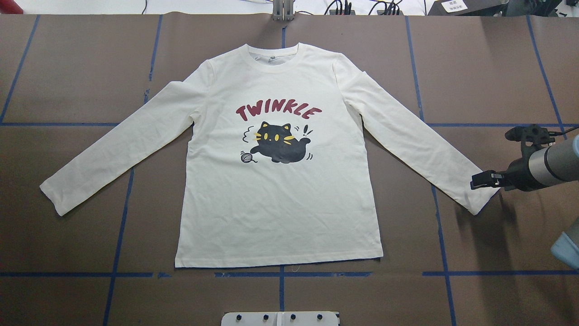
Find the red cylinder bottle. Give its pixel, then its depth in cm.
(7, 7), 110.9 cm
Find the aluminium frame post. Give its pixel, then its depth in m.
(283, 10), 0.990 m
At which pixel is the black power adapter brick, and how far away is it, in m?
(485, 7), 1.123 m
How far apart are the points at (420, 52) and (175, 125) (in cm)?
77.5
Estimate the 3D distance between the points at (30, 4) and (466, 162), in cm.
159.6
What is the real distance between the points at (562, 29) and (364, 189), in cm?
88.2
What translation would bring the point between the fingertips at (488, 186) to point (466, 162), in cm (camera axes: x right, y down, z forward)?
-2.7, -6.0, 5.3
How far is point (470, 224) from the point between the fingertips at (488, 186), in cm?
10.9
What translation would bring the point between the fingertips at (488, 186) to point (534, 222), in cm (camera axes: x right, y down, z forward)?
12.4, 9.4, 0.9
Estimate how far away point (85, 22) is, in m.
1.023
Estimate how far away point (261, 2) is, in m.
1.206
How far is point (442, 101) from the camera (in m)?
0.932
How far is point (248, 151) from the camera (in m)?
0.866
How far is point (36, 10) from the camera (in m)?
1.170
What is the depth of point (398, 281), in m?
0.756
